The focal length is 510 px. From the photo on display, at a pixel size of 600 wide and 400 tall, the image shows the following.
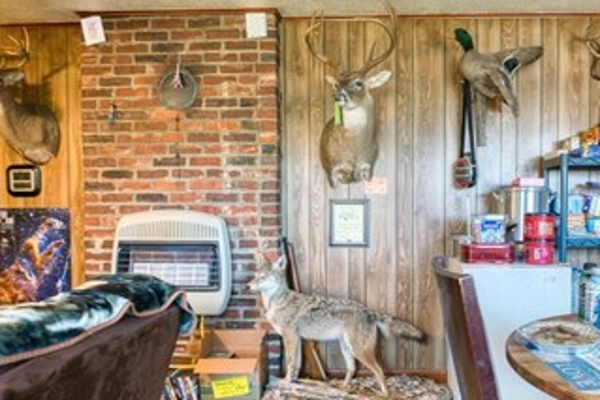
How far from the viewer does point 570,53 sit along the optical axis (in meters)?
3.12

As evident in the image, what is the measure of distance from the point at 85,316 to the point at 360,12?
8.60ft

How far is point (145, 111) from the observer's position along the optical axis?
347 cm

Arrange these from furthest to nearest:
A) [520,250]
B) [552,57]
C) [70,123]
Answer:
[70,123]
[552,57]
[520,250]

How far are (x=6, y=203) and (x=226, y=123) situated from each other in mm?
1726

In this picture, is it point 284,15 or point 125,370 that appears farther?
point 284,15

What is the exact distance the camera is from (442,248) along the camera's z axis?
3.21 meters

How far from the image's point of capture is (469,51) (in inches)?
119

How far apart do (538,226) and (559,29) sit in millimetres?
1453

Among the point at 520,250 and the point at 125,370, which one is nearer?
the point at 125,370

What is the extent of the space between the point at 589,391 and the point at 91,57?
3.44 metres

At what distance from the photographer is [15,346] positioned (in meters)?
1.10

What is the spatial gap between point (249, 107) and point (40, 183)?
5.30ft

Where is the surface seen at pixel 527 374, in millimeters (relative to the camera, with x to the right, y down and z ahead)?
(592, 453, 1216)

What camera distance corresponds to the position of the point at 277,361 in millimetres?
3283

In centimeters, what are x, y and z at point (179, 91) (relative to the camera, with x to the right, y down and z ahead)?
(-71, -67, 334)

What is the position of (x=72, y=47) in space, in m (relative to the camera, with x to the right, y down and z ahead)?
(-1.52, -1.03, 3.81)

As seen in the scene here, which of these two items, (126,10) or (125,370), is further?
(126,10)

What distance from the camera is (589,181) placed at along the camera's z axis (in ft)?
10.0

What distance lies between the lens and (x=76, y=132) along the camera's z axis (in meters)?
3.78

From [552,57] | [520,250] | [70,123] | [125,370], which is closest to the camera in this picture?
[125,370]

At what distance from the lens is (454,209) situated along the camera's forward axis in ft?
10.5

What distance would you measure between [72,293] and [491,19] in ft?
9.59
